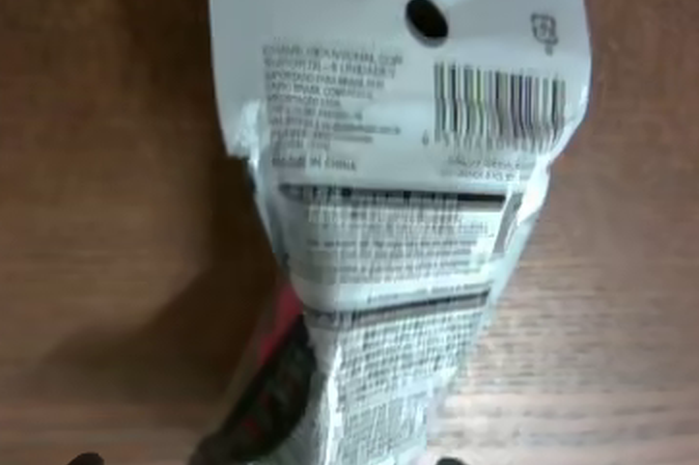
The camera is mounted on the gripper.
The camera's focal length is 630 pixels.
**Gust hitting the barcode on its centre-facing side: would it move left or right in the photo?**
Right.

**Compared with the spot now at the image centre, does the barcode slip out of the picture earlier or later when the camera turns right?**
Later.

